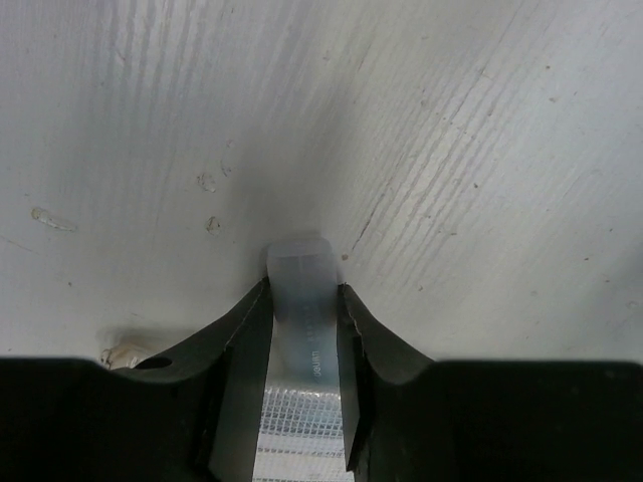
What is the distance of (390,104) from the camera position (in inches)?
4.67

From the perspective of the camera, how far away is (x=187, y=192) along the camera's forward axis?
12.6 centimetres

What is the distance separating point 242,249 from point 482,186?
0.086 m

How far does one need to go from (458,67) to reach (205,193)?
8.6 centimetres

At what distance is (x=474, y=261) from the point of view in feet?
0.492

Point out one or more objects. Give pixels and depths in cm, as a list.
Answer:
- pale translucent marker [298, 262]: 13.4 cm

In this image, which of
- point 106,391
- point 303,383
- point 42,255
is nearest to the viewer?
point 106,391

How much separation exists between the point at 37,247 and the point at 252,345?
0.297ft

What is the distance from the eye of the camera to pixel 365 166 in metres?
0.127

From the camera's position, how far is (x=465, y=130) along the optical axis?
0.124 m

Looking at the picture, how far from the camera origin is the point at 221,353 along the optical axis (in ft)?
0.262

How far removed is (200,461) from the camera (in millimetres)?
65

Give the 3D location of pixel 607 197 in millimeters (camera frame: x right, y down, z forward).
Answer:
(104, -18, 141)

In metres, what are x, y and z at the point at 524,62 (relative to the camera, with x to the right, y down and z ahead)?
(0.060, -0.055, 0.116)

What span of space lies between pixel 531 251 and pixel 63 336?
0.184 meters

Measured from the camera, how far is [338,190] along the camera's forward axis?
0.131 meters

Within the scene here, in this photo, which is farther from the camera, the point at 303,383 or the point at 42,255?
the point at 303,383

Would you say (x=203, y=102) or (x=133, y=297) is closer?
(x=203, y=102)
